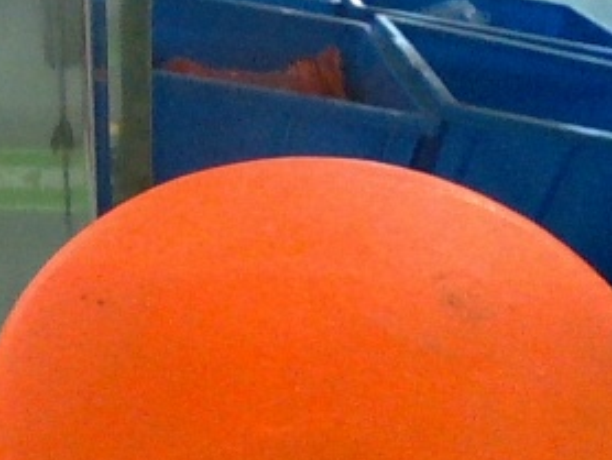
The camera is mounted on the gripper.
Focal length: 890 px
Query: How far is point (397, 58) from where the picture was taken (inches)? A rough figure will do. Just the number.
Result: 41
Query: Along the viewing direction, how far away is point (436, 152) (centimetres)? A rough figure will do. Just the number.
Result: 91
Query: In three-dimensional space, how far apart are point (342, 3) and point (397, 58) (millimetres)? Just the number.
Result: 297
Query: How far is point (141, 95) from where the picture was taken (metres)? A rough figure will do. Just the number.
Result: 0.73
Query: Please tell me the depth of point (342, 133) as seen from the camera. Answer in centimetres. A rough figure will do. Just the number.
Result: 87
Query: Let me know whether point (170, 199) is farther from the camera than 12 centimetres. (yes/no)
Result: no
